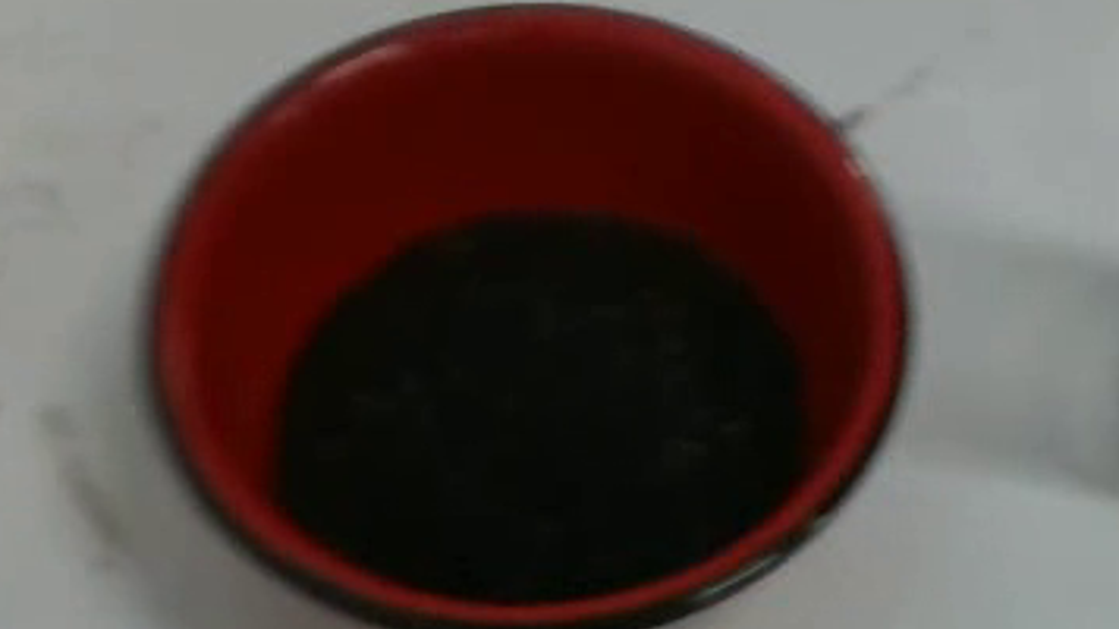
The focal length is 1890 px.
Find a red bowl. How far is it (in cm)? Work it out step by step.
Position in the image: (526, 325)
Endpoints: (155, 325), (906, 325)
Size in the image = 906 − 155 = 751 px
True size ≈ 15.0 cm
Depth = focal length × true size / size in the image = 1890 × 15.0 / 751 = 37.7 cm
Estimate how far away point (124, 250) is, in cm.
45.8
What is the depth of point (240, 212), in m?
0.401
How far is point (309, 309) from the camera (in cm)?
42.8
